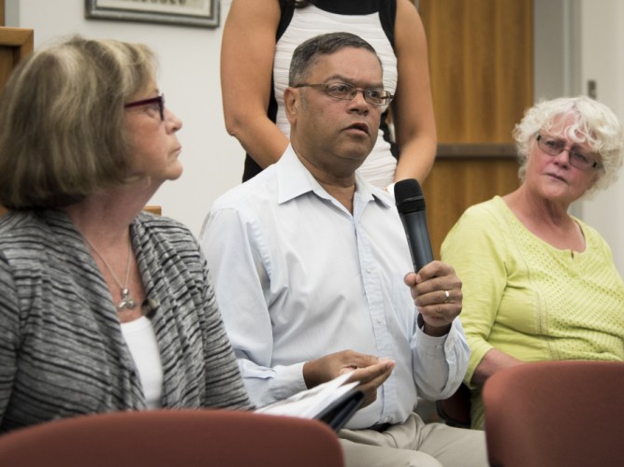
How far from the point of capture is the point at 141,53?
3.23 metres

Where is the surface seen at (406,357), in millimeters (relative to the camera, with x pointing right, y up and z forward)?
(214, -281, 4404)

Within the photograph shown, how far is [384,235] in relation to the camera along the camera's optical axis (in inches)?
177

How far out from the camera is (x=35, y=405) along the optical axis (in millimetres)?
2852

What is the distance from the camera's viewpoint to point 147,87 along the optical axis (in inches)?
125

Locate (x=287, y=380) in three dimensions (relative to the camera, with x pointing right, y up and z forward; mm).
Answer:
(-50, -303, 3991)

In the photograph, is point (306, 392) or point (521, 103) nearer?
point (306, 392)

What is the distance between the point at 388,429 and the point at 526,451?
147 centimetres

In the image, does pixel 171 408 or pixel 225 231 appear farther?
pixel 225 231

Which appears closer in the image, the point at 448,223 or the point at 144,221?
the point at 144,221

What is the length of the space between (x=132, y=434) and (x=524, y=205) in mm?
3590

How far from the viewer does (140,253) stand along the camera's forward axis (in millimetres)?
3303

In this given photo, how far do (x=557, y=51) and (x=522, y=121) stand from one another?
3.60 metres

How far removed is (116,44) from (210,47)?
4336 millimetres

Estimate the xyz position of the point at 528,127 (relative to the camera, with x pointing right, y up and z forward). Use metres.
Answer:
(0.66, 0.33, 5.98)

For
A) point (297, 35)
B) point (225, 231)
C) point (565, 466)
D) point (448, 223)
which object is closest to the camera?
point (565, 466)

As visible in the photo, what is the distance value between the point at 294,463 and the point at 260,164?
104 inches

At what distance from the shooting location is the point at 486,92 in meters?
9.46

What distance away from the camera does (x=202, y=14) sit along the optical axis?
7.43 m

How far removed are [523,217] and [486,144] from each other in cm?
383

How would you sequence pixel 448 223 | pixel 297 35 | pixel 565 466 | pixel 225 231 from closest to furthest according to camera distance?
pixel 565 466
pixel 225 231
pixel 297 35
pixel 448 223

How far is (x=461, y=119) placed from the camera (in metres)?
9.35

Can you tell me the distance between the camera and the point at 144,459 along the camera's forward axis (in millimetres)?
2239
